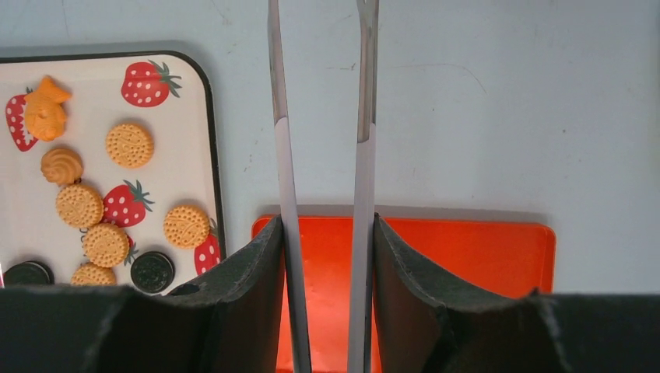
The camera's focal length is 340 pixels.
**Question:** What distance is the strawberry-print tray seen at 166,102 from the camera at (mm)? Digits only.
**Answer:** 348

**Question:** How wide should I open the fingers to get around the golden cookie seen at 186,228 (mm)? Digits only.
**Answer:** 50

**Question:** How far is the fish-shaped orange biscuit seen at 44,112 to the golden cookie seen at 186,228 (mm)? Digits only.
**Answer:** 184

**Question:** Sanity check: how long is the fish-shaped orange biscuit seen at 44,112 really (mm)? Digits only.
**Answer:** 63

